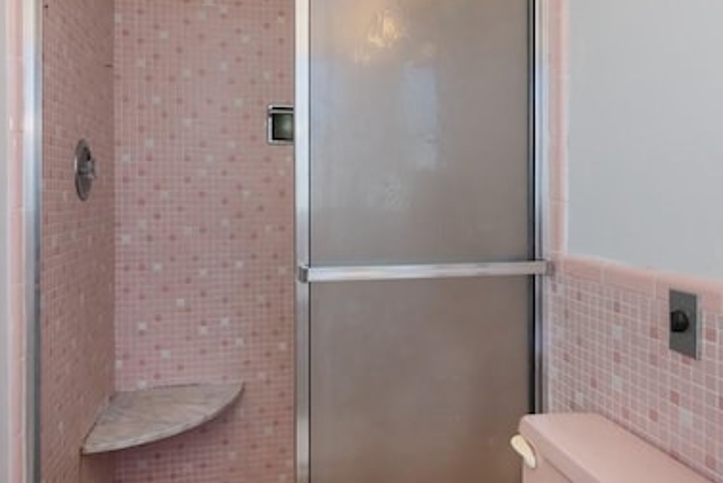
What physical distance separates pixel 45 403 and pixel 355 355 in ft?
2.57

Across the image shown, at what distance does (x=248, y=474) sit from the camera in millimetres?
2255

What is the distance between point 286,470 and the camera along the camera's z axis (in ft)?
7.51

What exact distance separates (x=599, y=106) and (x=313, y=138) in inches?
26.9

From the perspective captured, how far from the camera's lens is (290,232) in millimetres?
2213

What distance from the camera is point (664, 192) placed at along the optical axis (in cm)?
99

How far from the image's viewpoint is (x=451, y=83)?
1.35 metres

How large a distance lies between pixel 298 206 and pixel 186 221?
102 centimetres

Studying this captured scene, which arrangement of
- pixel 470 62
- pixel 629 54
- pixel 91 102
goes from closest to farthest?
pixel 629 54 < pixel 470 62 < pixel 91 102

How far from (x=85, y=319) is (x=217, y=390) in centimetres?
66

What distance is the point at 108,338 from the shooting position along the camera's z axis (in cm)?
200

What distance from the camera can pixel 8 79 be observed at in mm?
1096

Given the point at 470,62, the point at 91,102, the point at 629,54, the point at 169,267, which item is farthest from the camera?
the point at 169,267

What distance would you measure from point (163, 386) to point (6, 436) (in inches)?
40.1

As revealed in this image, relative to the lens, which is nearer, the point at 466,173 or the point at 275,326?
the point at 466,173

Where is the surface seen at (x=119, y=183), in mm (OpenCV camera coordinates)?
(-969, -242, 2039)

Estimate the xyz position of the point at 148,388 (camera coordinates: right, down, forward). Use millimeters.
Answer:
(-865, 586, 2135)

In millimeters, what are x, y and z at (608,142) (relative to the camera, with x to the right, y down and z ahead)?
(564, -230, 1167)

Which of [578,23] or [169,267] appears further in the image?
[169,267]

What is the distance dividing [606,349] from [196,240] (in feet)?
5.19

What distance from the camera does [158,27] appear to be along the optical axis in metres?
2.02

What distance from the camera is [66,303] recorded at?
148cm
